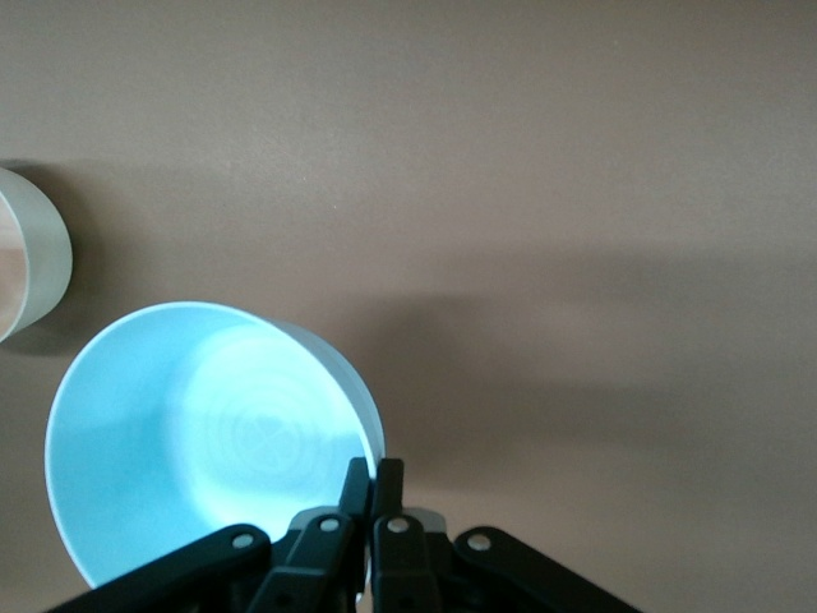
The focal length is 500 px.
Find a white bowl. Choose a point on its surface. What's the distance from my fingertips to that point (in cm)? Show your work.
Where the fingertips would meet: pixel (379, 488), depth ≈ 16.4 cm
White bowl: pixel (202, 418), depth ≈ 19.4 cm
Ahead = object depth − fingertip depth = 19.4 − 16.4 = 3.0 cm
Right of the fingertips ≈ -7.2 cm
Down from the fingertips ≈ -1.6 cm
Straight-line distance = √(ahead² + right² + down²) = √(3.0² + (-7.2)² + (-1.6)²) = 8.0 cm
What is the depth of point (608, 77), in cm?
25.9
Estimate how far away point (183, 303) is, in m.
0.153
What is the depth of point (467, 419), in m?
0.298
